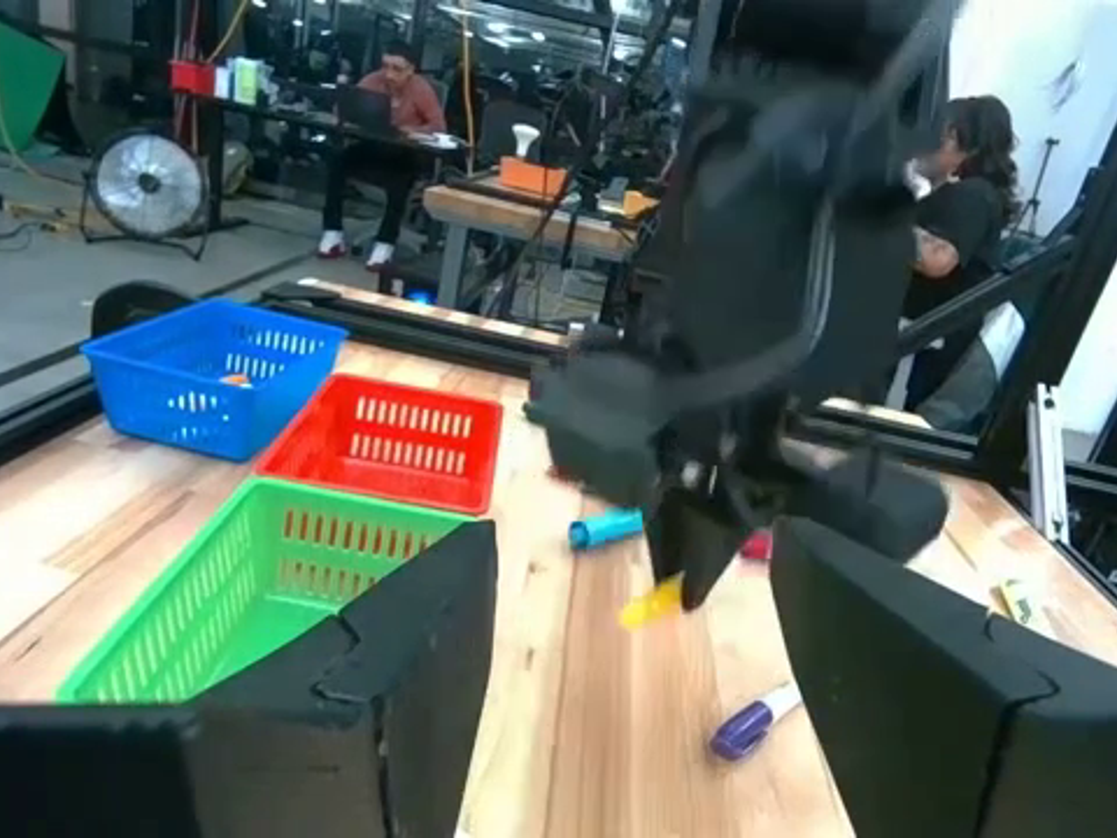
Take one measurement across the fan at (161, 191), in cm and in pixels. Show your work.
Actual span ≈ 53.6 cm
Edge pixels: (86, 180), (205, 198)
Span in pixels = √((205 - 86)² + (198 - 180)²) = 120 px
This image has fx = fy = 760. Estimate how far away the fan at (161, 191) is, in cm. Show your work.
Depth = focal length × actual span / span in pixels = 760 × 53.6 / 120 = 339.5 cm
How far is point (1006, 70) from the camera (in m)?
3.404
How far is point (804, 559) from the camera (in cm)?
9.5
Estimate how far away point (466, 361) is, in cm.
73.4
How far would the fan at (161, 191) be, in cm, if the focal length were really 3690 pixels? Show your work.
Depth = focal length × actual span / span in pixels = 3690 × 53.6 / 120 = 1648.2 cm
